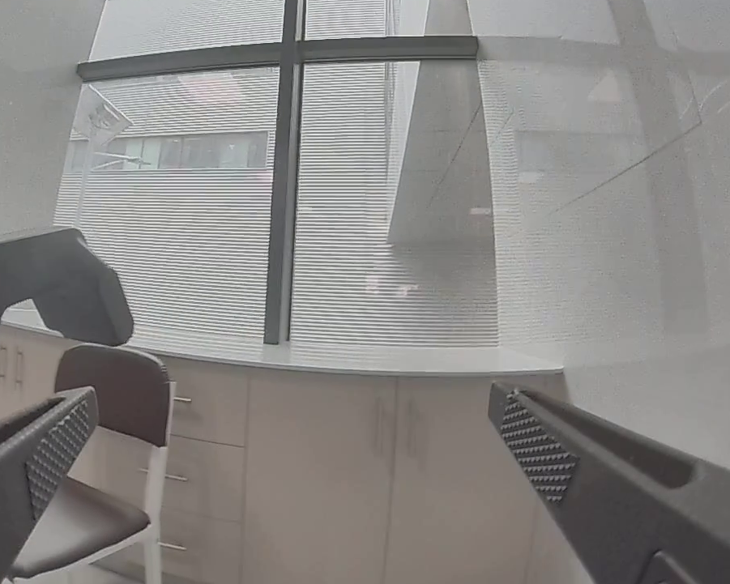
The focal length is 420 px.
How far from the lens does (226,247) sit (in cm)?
164.1

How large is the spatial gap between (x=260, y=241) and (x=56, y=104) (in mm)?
1269

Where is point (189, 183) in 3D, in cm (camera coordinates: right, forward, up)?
(-75.2, 165.2, 44.9)

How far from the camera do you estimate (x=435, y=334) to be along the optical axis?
160.3 centimetres

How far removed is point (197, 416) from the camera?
1.095m

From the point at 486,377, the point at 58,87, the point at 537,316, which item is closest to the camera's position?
the point at 486,377

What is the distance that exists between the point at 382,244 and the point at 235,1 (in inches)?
55.64

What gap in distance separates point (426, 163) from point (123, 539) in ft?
5.089

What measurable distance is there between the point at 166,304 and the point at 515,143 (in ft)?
4.856

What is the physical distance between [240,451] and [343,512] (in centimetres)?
30.9

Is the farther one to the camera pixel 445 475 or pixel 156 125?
pixel 156 125

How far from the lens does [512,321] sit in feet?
4.811

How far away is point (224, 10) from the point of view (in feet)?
5.456

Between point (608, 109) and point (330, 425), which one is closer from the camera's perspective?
point (608, 109)

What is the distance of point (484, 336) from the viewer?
5.267 ft

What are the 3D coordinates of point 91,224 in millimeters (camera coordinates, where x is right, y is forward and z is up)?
(-1250, 1653, 259)

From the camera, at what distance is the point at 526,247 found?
131.8cm

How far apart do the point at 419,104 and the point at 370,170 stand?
14.23 inches

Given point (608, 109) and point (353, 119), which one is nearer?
point (608, 109)

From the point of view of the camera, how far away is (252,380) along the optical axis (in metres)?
1.093

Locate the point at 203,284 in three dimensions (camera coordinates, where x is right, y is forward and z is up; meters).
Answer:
(-0.650, 1.641, 0.013)

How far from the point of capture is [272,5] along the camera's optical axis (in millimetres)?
1656

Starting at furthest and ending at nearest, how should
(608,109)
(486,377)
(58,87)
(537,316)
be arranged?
(58,87) > (537,316) > (486,377) > (608,109)
